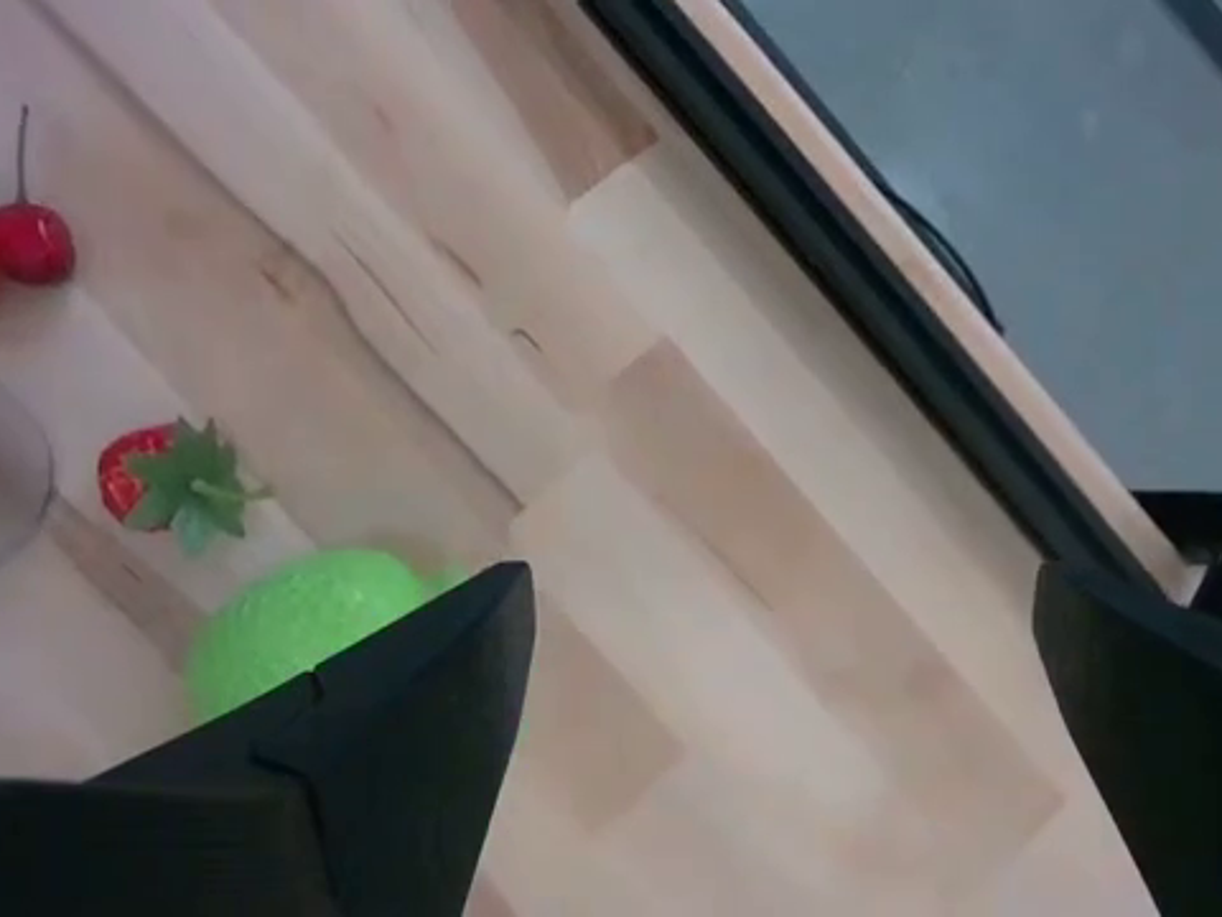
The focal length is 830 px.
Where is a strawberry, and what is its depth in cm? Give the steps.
Pixel: (169, 485)
Edges: (133, 432), (213, 534)
Size in pixels = √((213 - 133)² + (534 - 432)²) = 130 px
Physical size ≈ 3.6 cm
Distance from the camera = focal length · physical size / size in pixels = 830 · 3.6 / 130 = 23.0 cm
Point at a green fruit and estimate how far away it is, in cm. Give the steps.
Pixel: (339, 594)
Edges: (186, 677), (401, 561)
Size in pixels = √((401 - 186)² + (677 - 561)²) = 244 px
Physical size ≈ 6.4 cm
Distance from the camera = focal length · physical size / size in pixels = 830 · 6.4 / 244 = 21.8 cm
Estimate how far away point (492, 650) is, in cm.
8.8
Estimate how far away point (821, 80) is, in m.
1.206
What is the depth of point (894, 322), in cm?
28.5
